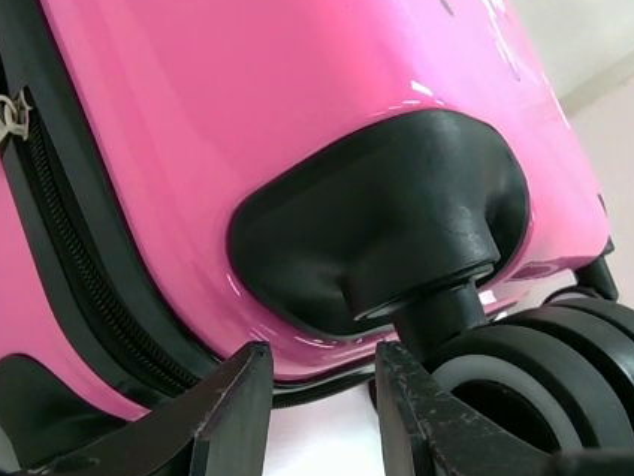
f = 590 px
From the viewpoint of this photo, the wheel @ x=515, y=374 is 12.5 centimeters away.
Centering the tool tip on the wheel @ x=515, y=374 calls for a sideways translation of 4.2 centimeters right.
